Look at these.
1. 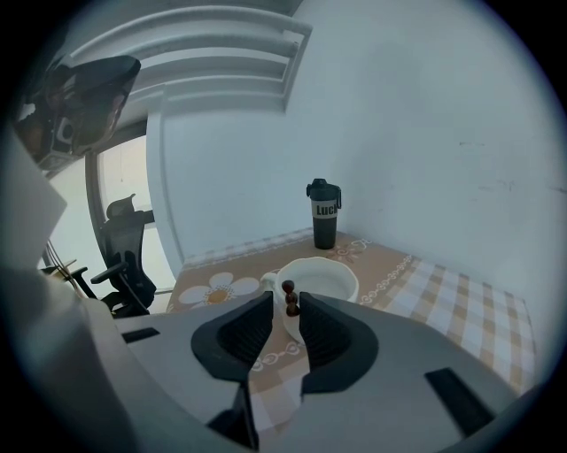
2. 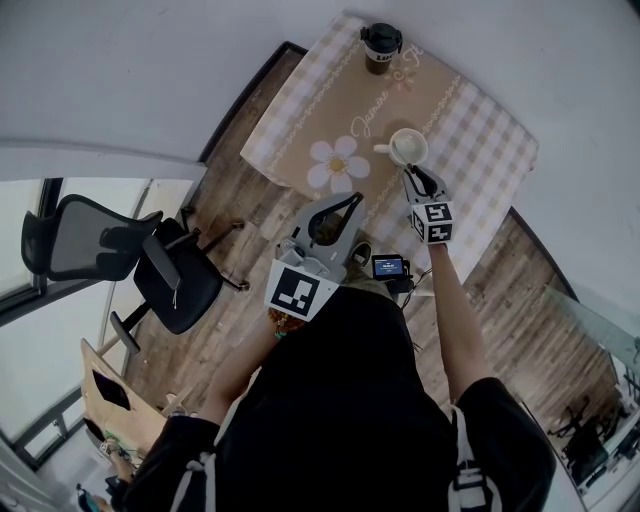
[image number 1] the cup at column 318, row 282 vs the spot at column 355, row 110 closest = The cup at column 318, row 282
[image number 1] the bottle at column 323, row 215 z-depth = 14 inches
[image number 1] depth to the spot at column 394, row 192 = 14 inches
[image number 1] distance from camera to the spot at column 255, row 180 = 38 inches
